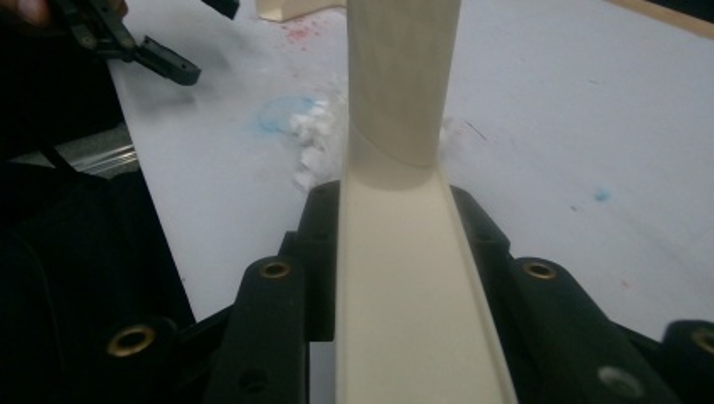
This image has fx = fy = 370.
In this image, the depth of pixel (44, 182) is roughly 11.6 inches.
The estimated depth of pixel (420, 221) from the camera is 3.4 inches.
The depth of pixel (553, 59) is 12.7 inches.
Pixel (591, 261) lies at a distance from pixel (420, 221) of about 5.9 inches.
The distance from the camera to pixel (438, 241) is 3.2 inches.
